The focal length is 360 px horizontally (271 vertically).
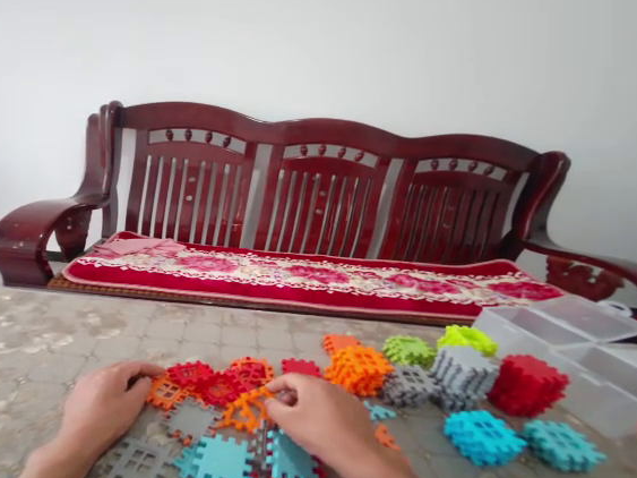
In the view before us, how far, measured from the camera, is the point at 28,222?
0.72 m

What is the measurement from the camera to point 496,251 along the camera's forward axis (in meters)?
1.64

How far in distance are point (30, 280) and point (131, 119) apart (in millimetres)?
810

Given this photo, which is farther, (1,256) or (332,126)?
(332,126)

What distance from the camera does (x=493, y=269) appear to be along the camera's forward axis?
159.8 centimetres

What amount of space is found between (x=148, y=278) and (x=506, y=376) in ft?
2.48

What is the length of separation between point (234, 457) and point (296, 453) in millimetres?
60

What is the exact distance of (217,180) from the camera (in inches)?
51.18

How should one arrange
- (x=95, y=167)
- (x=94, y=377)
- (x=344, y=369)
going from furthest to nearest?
(x=95, y=167), (x=344, y=369), (x=94, y=377)

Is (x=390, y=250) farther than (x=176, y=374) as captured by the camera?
Yes

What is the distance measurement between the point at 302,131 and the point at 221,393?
3.930 ft

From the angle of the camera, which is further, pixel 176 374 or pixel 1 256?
pixel 1 256

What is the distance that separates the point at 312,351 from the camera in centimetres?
54.3

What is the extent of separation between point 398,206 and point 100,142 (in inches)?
44.58

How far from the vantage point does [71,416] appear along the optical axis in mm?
272

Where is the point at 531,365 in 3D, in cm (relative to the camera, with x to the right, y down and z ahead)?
(25.4, 20.9, 50.7)

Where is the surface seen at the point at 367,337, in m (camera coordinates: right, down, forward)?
(0.078, 0.216, 0.616)

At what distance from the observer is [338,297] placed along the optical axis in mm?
987

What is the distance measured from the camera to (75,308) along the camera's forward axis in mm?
499

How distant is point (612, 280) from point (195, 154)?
1437 millimetres

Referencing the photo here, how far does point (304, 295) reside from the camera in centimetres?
96.1

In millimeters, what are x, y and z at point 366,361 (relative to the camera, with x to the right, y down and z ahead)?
(58, 204, 465)

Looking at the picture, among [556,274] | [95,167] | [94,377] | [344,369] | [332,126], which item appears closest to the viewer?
[94,377]
